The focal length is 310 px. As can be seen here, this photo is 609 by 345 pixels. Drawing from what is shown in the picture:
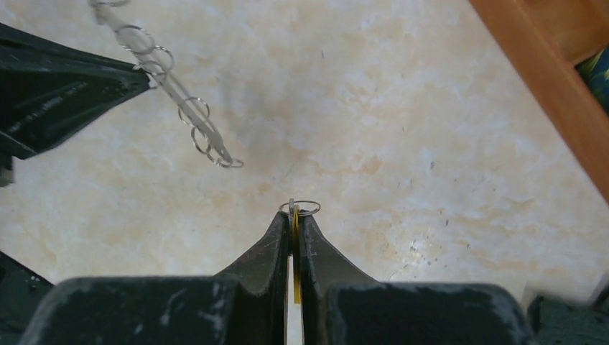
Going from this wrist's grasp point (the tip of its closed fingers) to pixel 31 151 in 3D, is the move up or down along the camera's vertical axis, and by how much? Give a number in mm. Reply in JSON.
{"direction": "up", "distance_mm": 35}

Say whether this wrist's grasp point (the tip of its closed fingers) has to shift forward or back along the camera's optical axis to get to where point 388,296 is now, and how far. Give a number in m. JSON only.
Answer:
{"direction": "back", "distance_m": 0.116}

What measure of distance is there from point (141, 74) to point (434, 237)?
280 millimetres

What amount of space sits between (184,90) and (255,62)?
85 mm

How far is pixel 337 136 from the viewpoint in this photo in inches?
12.42

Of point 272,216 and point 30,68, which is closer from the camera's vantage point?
point 30,68

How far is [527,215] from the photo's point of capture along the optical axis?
11.27 inches

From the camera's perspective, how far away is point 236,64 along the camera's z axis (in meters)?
0.336

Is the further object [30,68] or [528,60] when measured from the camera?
[528,60]

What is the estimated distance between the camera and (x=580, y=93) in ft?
0.791

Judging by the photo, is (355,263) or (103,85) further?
(355,263)

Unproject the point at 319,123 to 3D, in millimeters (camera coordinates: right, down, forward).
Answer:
(16, -53, 319)

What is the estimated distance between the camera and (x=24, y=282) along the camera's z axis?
1.173 ft

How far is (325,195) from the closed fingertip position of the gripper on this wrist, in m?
0.167

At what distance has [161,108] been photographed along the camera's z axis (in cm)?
34.5

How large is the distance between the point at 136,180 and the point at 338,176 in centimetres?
22.5

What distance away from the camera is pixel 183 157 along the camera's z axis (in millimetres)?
338

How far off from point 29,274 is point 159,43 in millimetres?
308

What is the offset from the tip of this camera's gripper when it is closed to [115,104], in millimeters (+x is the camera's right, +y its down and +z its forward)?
(-121, -67, 56)

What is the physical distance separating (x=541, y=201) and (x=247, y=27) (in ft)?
1.118

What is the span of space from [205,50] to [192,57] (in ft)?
0.051

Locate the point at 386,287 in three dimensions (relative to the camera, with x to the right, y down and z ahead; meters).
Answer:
(0.009, 0.012, 0.034)

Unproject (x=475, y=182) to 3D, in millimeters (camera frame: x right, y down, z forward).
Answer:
(163, 8, 294)

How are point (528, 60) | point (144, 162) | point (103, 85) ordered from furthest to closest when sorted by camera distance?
1. point (144, 162)
2. point (528, 60)
3. point (103, 85)

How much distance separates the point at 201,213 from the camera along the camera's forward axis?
1.089 ft

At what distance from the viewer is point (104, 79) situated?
18.7cm

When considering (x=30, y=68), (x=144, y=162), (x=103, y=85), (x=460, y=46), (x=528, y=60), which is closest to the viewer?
(x=30, y=68)
